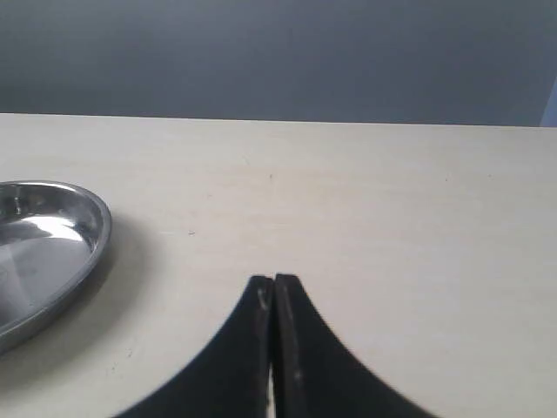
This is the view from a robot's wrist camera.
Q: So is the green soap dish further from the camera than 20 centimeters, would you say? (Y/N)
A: green soap dish not visible
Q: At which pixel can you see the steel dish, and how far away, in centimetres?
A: (x=43, y=252), 38.2 centimeters
